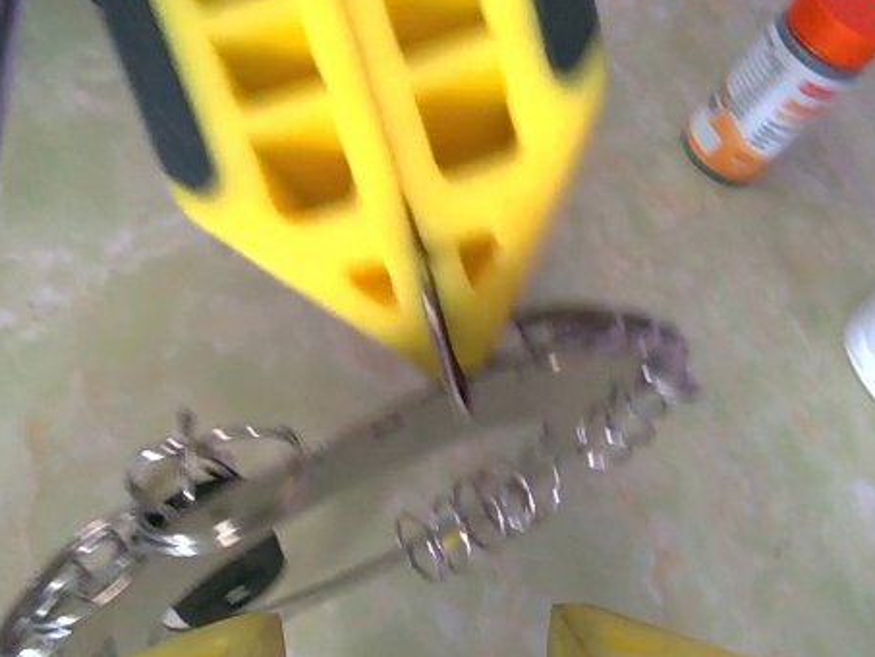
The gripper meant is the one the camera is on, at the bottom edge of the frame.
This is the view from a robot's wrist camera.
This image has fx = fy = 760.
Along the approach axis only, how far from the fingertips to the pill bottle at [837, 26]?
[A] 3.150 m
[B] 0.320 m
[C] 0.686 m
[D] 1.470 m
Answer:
B
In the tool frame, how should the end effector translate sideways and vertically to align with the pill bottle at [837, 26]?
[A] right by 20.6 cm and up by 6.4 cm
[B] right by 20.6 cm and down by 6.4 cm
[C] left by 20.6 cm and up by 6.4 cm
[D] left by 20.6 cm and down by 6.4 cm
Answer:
A
